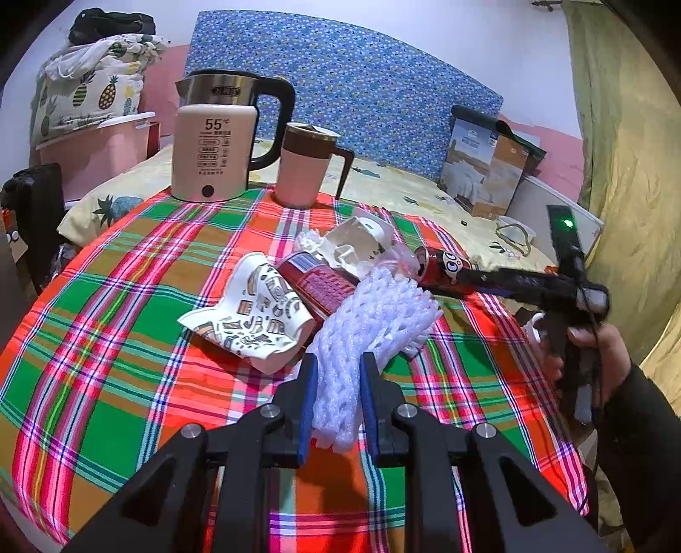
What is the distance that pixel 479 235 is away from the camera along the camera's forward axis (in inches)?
35.38

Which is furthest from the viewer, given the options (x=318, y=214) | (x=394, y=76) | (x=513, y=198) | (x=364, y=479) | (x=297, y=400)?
(x=513, y=198)

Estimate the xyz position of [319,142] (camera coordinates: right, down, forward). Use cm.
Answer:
(-2.8, -23.0, 35.3)

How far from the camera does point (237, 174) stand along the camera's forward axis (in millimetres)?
380

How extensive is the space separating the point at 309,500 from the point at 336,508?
0.02 metres

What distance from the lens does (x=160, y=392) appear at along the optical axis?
13.3cm

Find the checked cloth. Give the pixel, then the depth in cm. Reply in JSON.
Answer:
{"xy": [128, 340], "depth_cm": 15.0}

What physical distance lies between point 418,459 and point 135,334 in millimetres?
203

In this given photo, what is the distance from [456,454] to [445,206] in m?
1.27

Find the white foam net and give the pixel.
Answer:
(375, 315)

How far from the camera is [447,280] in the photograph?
11.55 inches

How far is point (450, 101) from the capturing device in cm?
118.5

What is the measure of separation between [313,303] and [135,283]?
6.83 inches

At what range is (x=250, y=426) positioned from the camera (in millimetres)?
67

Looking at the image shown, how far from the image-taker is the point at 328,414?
3.98 inches

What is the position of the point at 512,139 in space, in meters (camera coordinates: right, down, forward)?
(0.911, -0.800, 0.960)

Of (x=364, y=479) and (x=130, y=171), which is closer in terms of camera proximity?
(x=364, y=479)

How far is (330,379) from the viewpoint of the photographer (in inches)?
4.50
